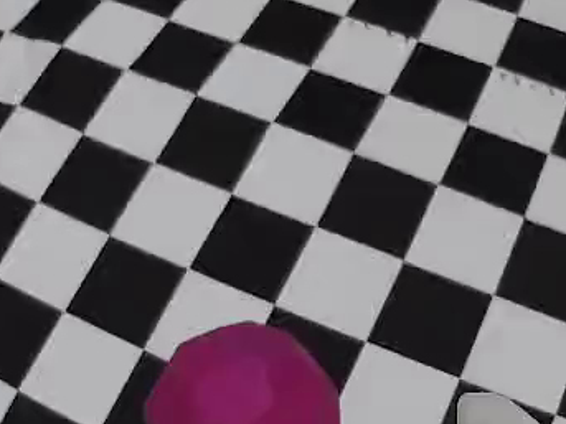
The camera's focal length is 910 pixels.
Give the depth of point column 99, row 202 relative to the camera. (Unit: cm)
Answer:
19.7
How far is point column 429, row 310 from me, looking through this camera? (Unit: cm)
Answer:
17.9
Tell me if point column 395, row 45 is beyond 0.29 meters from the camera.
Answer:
No
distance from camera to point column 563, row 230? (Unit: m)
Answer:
0.187
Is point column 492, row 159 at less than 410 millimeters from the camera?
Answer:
Yes
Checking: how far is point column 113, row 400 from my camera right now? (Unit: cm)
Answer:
17.3
